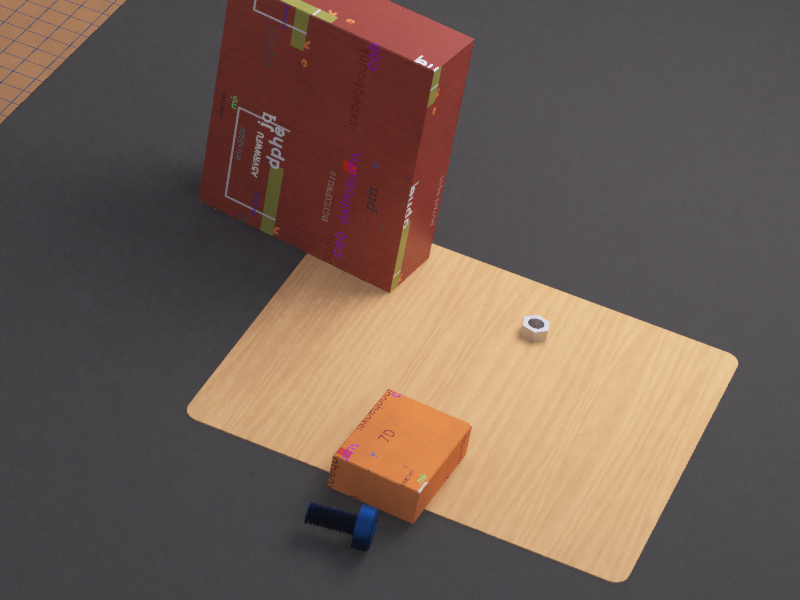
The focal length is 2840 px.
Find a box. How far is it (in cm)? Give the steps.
Location: (336, 129)
Edge pixels: (212, 109), (448, 158)
Size in the image = √((448 − 212)² + (158 − 109)²) = 241 px
Real size ≈ 18.1 cm
Depth = focal length × real size / size in the image = 2840 × 18.1 / 241 = 213.3 cm
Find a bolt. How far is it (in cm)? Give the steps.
Location: (346, 522)
Edge pixels: (306, 511), (374, 530)
Size in the image = √((374 − 306)² + (530 − 511)²) = 71 px
Real size ≈ 4.8 cm
Depth = focal length × real size / size in the image = 2840 × 4.8 / 71 = 192.0 cm
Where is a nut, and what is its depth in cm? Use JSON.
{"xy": [535, 328], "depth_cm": 210.7}
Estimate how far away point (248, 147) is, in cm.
211.6
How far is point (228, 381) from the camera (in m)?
2.001
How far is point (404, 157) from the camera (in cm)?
204.5
